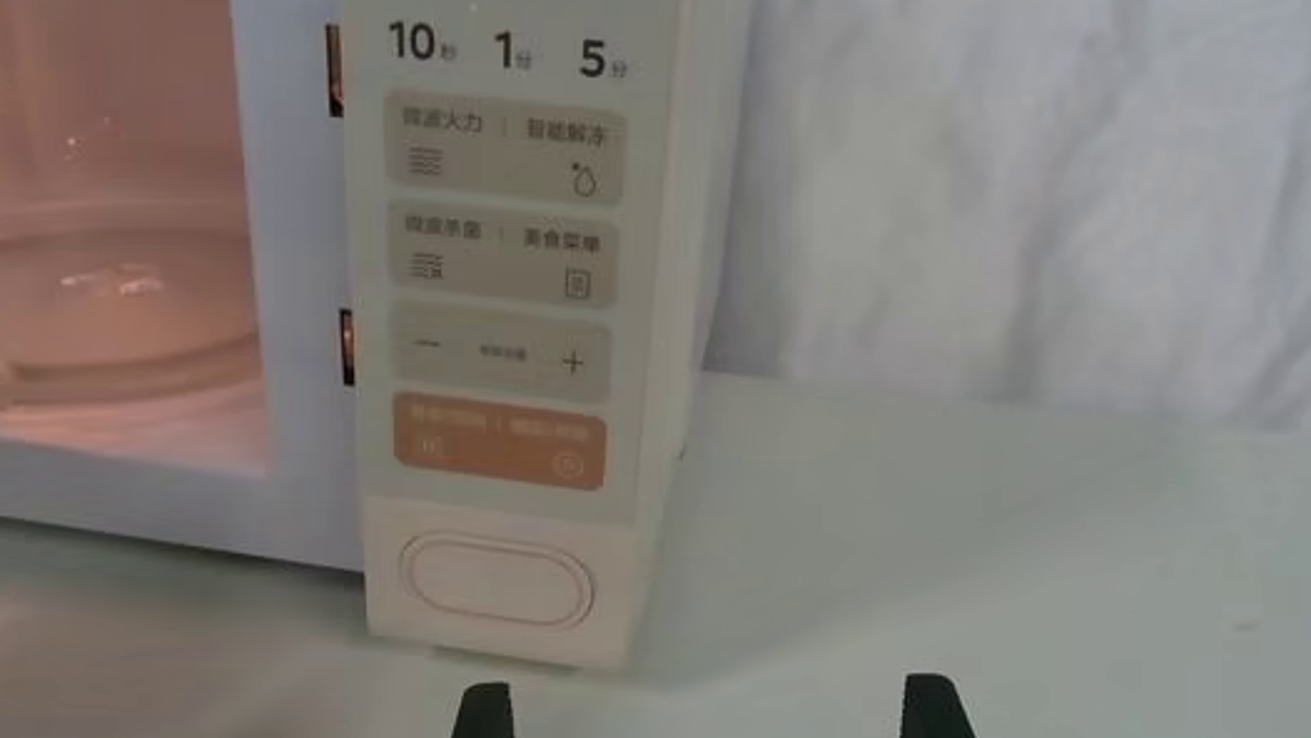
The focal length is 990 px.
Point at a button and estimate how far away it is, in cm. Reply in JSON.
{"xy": [459, 574], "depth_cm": 28.4}
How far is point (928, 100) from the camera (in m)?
0.536
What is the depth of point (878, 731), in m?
0.301
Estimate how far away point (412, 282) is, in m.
0.248
